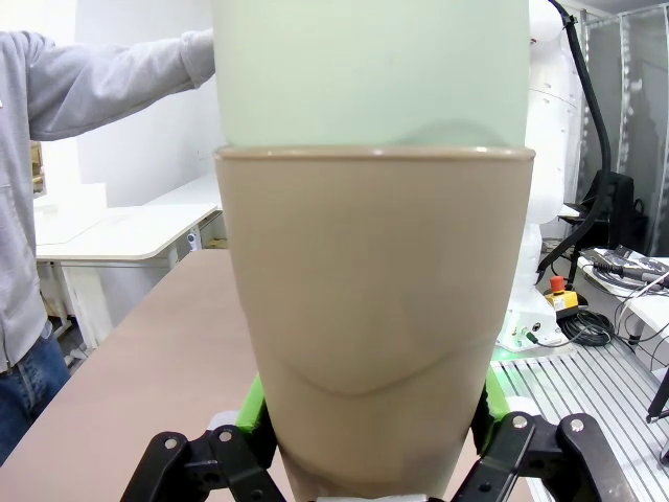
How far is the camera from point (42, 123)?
441 mm

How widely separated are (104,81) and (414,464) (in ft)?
1.971

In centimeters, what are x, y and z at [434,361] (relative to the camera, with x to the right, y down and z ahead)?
(2.2, 2.3, 8.0)

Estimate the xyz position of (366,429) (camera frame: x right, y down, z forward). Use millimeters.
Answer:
(8, 42, 87)

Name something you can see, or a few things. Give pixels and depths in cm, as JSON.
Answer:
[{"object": "mint cup", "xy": [366, 68], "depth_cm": 5.9}, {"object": "tan cup", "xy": [374, 314], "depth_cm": 7.3}]

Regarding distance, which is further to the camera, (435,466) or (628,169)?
(628,169)

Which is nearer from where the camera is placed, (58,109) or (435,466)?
(435,466)

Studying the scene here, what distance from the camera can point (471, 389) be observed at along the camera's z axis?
93mm

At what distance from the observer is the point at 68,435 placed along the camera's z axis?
13.79 inches

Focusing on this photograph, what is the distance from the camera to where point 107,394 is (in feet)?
1.417

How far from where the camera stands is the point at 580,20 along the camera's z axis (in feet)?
8.466

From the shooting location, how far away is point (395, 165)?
0.199 feet

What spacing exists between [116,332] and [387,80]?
26.47 inches

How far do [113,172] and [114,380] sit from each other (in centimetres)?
185.1

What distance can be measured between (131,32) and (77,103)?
6.766 ft

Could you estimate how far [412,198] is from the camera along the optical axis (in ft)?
0.206

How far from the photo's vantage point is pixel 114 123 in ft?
6.057

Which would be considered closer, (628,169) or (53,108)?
(53,108)
